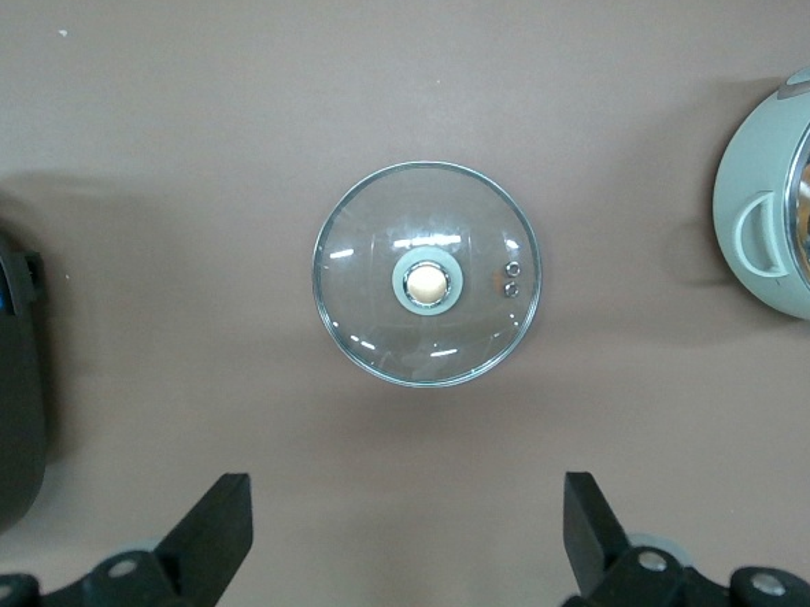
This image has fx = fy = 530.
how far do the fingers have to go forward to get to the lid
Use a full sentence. The gripper's remaining advance to be level with the lid is 361 mm.
